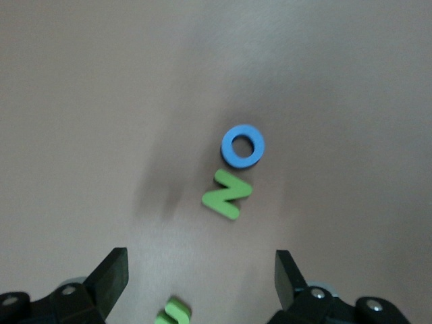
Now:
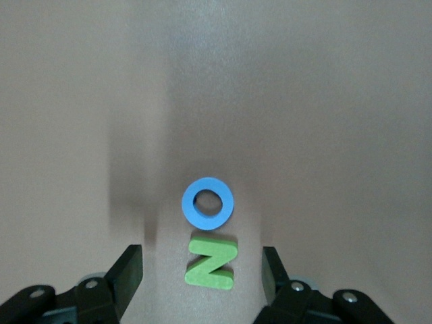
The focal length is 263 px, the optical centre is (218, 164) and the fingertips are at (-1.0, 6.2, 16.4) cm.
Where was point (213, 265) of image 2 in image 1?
[229, 195]
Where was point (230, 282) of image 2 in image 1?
[236, 213]
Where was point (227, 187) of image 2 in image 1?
[262, 139]
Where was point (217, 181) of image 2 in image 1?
[256, 131]
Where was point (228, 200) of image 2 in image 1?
[259, 150]
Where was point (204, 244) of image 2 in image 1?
[227, 176]
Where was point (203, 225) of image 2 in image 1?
[232, 161]
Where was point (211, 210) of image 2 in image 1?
[242, 153]
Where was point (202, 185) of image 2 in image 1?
[243, 131]
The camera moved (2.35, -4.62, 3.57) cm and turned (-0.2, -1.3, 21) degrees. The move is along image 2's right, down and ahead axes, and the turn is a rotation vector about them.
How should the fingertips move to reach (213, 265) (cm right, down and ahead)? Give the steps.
In image 1: (229, 195)
Lens distortion: small
With the camera's turn undone = (229, 195) rotated by (0.2, 1.3, -21) degrees = (245, 187)
Shift in y = 187 − 265 = -78 px
Pixels from centre = 187 − 164 = 23 px
Depth = (focal length × move down − pixels from centre × move ahead) ÷ shift = (263 × (-4.62) − 23 × 3.57) ÷ (-78) = (-1215.06 − 82.11) ÷ (-78) = -1297.17 ÷ (-78) = 16.6 cm
Right of the camera = (x − centre x) × depth ÷ focal length = (213 − 218) × 16.6 ÷ 263 = -0.3 cm
Down from the camera = (y − centre y) × depth ÷ focal length = (265 − 164) × 16.6 ÷ 263 = 6.4 cm
Offset = (right, down, depth) − fingertips = (-0.3, 6.4, 16.6) − (-1.0, 6.2, 16.4) = (0.7, 0.2, 0.2) cm
If I closed now, would that point be between the fingertips? yes
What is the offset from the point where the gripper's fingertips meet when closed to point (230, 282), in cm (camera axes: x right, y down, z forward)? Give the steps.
In image 1: (236, 213)
Lens distortion: small
With the camera's turn undone = (236, 213) rotated by (0.2, 1.3, -21) degrees = (258, 201)
Shift in y = 201 − 282 = -81 px
Pixels from centre = 201 − 164 = 37 px
Depth = (focal length × move down − pixels from centre × move ahead) ÷ shift = (263 × (-4.62) − 37 × 3.57) ÷ (-81) = (-1215.06 − 132.09) ÷ (-81) = -1347.15 ÷ (-81) = 16.6 cm
Right of the camera = (x − centre x) × depth ÷ focal length = (230 − 218) × 16.6 ÷ 263 = 0.8 cm
Down from the camera = (y − centre y) × depth ÷ focal length = (282 − 164) × 16.6 ÷ 263 = 7.4 cm
Offset = (right, down, depth) − fingertips = (0.8, 7.4, 16.6) − (-1.0, 6.2, 16.4) = (1.8, 1.2, 0.2) cm
If I closed now, would that point be between the fingertips? maybe
